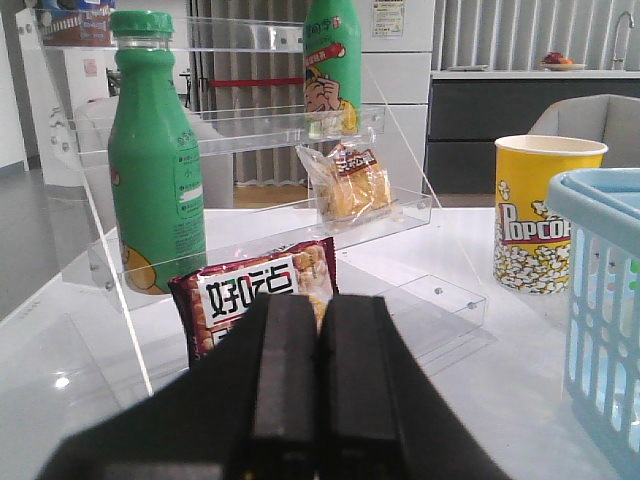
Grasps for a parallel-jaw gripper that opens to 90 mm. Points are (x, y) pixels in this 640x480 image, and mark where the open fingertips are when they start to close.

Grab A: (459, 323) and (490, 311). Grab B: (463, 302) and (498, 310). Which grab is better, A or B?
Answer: A

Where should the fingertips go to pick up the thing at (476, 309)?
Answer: [[457, 313], [494, 322]]

